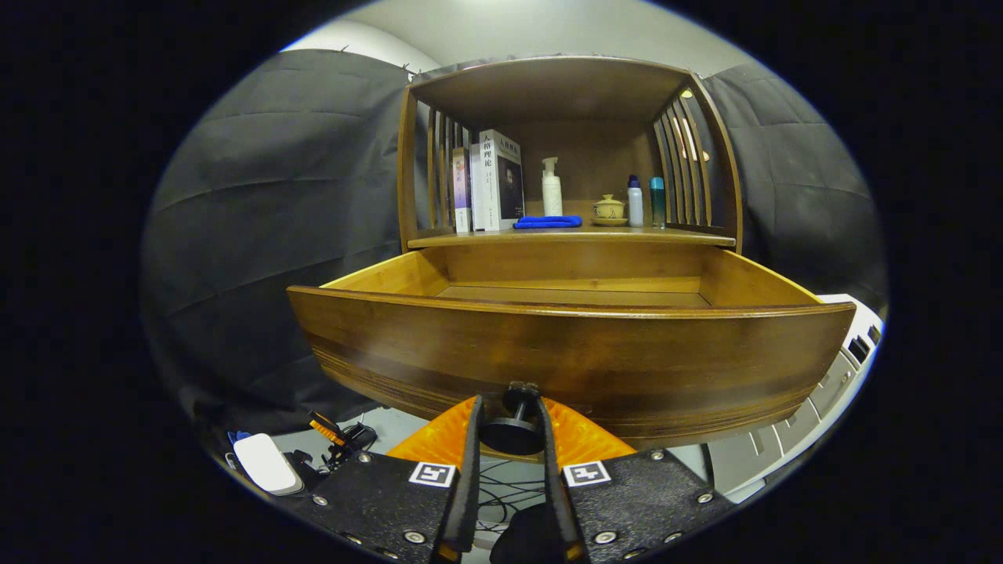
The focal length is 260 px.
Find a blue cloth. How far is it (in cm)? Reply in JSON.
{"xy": [547, 222], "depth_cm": 52.2}
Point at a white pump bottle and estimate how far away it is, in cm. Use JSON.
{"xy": [552, 189], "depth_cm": 54.5}
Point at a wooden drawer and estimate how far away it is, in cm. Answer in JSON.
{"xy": [572, 352], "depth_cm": 12.9}
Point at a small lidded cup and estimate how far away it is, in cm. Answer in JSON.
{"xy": [609, 210], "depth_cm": 50.4}
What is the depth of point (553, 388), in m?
0.14
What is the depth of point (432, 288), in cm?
45.1
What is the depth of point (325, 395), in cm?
81.1
